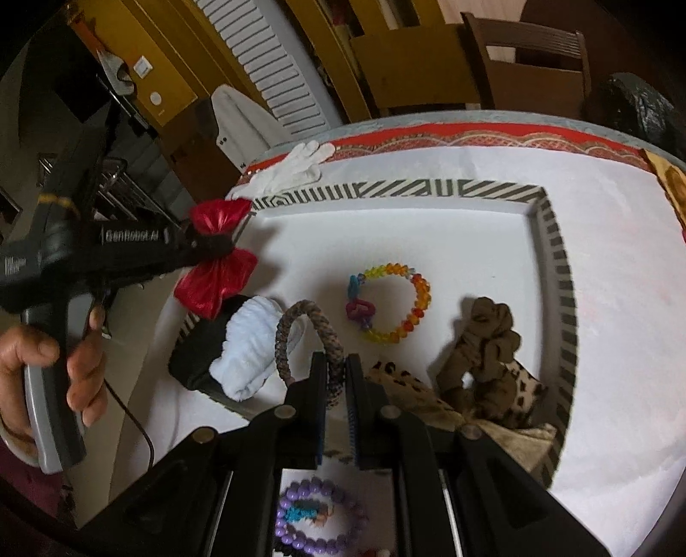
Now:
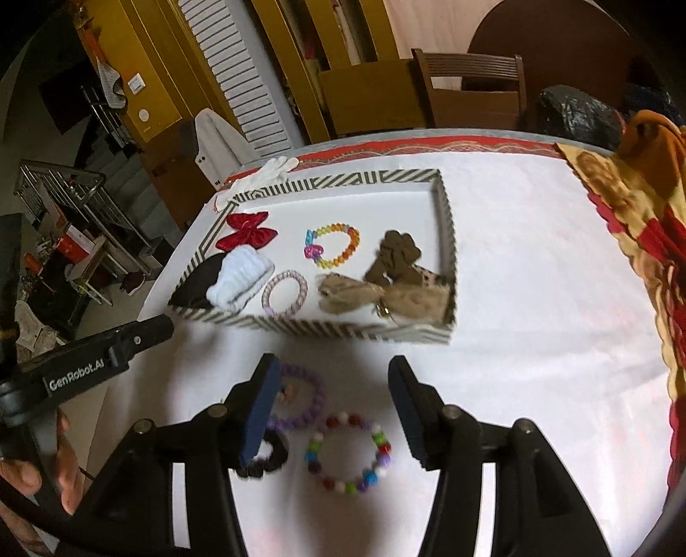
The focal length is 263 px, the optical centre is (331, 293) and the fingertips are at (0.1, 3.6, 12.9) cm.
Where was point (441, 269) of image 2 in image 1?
[543, 367]
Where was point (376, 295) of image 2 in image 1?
[453, 424]
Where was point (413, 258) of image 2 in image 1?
[511, 352]
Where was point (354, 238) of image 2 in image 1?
[422, 296]
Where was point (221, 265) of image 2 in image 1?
[225, 333]
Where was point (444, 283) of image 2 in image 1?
[544, 402]
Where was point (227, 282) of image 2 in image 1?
[234, 362]
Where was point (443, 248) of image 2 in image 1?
[548, 324]
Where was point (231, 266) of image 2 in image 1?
[239, 336]
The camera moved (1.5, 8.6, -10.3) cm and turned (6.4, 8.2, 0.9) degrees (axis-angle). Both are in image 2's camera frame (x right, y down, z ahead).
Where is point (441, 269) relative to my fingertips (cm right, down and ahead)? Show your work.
Same point in image 1: (543, 367)
Lens distortion: too large to triangulate
Depth by eye ≈ 24.8 cm
Right of the camera ≈ 11.1 cm
Down from the camera ≈ -2.4 cm
From the fingertips = (right, down, depth) - fingertips = (11.1, -2.4, 24.8) - (0.1, 3.6, 12.9) = (11.0, -6.0, 11.9) cm
Would the fingertips close on that exact spot? no
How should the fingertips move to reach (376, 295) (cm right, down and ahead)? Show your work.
Same point in image 1: (453, 424)
Lens distortion: too large to triangulate
Depth by eye ≈ 22.6 cm
Right of the camera = (x - centre x) * depth / focal length = (376 - 331) * 22.6 / 263 = 3.9 cm
Down from the camera = (y - centre y) * depth / focal length = (295 - 293) * 22.6 / 263 = 0.2 cm
From the fingertips = (right, down, depth) - fingertips = (3.9, 0.2, 22.6) - (0.1, 3.6, 12.9) = (3.8, -3.4, 9.7) cm
Would the fingertips close on that exact spot? no
